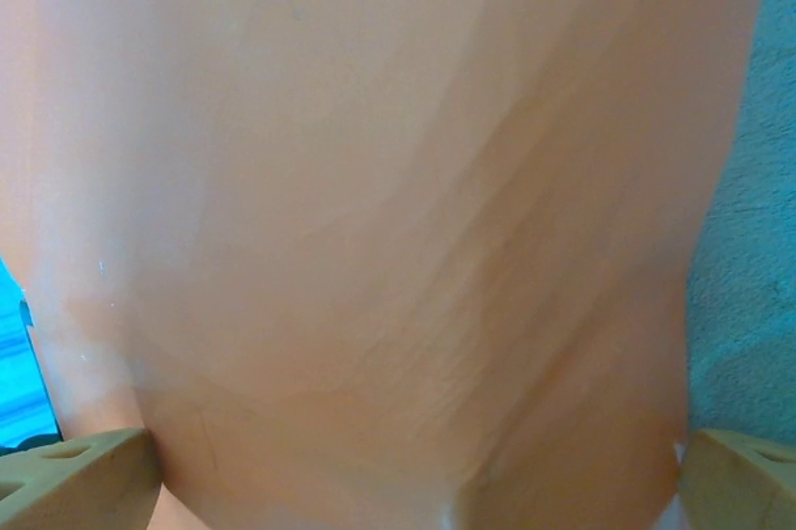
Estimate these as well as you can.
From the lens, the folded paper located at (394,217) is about 1.7 inches away.
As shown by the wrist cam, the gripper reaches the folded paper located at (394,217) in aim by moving up.
